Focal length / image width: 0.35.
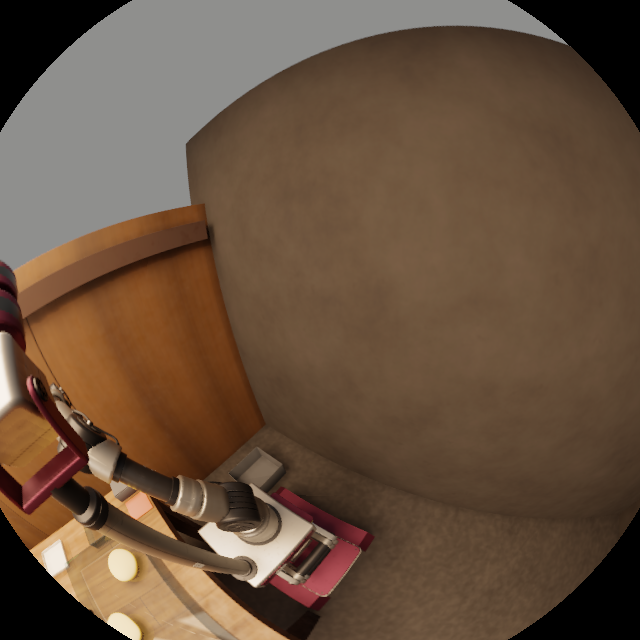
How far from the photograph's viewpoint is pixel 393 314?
67.1 cm

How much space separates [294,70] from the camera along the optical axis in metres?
0.423

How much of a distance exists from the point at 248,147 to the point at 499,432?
4.865 feet

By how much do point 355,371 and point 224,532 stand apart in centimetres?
78.2

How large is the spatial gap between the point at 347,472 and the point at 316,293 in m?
1.250

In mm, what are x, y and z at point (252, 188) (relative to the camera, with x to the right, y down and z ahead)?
(-271, -528, 763)

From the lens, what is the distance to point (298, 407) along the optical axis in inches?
49.54

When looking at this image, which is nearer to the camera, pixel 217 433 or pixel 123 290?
pixel 123 290

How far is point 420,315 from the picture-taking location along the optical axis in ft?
2.030

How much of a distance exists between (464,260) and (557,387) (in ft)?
1.763

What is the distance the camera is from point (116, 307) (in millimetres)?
711

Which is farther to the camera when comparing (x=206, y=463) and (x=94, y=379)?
(x=206, y=463)

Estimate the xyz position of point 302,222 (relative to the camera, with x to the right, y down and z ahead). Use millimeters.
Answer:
(-60, -332, 712)

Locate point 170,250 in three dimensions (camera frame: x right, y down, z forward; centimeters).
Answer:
(-73.5, -34.2, 89.4)

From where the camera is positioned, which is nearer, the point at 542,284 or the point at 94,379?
the point at 542,284

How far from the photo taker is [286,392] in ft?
4.123

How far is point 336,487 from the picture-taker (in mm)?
1183

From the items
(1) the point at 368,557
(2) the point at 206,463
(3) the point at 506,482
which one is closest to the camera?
(3) the point at 506,482

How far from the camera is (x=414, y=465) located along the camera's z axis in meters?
0.914

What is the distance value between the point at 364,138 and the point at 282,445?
1.863 meters

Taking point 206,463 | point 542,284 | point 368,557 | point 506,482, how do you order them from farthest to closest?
point 206,463
point 368,557
point 506,482
point 542,284

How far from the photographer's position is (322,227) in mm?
680

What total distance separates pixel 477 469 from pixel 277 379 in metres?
1.179
